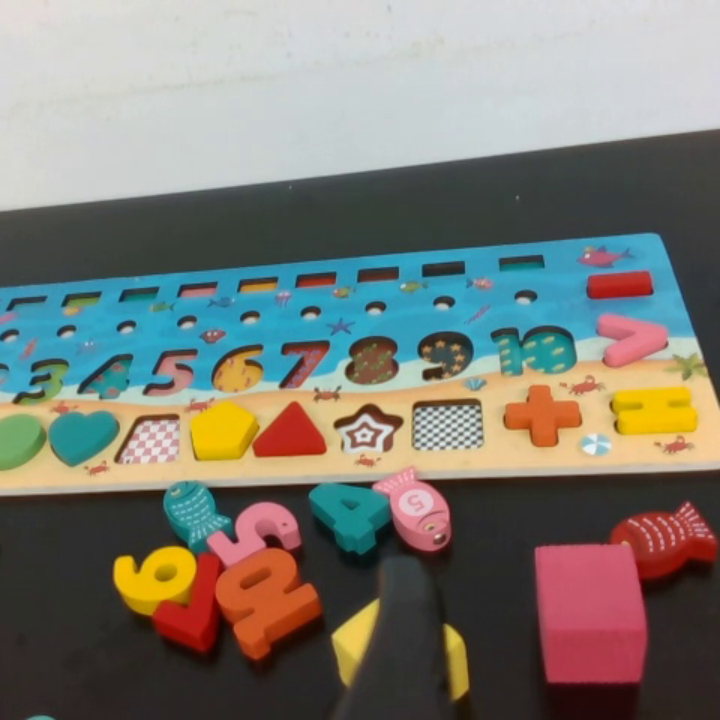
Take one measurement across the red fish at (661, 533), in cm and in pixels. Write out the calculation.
Real size ~ 2.1 cm
Edge pixels: (655, 512), (673, 571)
Size in pixels = sqrt((673 - 655)**2 + (571 - 512)**2) = 62 px
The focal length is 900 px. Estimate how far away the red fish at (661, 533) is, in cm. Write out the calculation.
Distance from the camera = focal length * real size / size in pixels = 900 * 2.1 / 62 = 30.5 cm
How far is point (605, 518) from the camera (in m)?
0.346
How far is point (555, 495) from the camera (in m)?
0.356
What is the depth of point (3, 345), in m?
0.477
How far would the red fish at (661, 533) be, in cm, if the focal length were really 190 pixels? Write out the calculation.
Distance from the camera = focal length * real size / size in pixels = 190 * 2.1 / 62 = 6.4 cm
